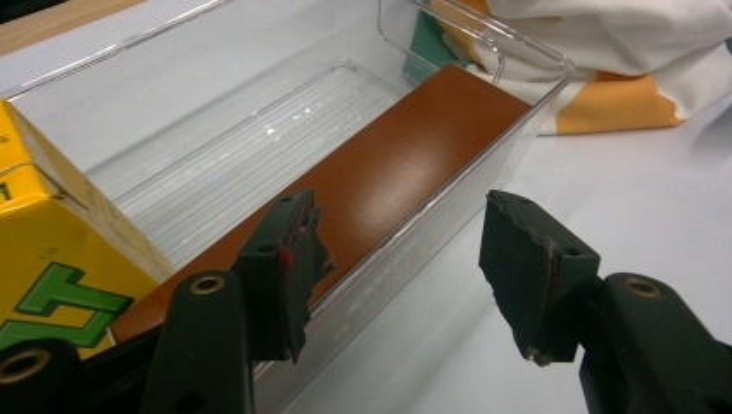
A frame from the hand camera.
**Which sits in front relative to the camera, the yellow carton located at (52, 259) or the brown slab located at (406, 173)?
[A] the brown slab
[B] the yellow carton**
B

**Between point (144, 137) and point (439, 211), which is at greater depth?
[A] point (144, 137)
[B] point (439, 211)**
A

**What's the range from the camera to point (249, 38)?
[A] 185 millimeters
[B] 114 millimeters
[C] 300 millimeters
[D] 70 millimeters**
C

**depth check: point (230, 318) beyond point (335, 337)?
[A] No
[B] Yes**
A

**Camera-to-point (21, 163) range?
[A] 61 millimeters
[B] 43 millimeters
[C] 30 millimeters
[D] 86 millimeters**
D

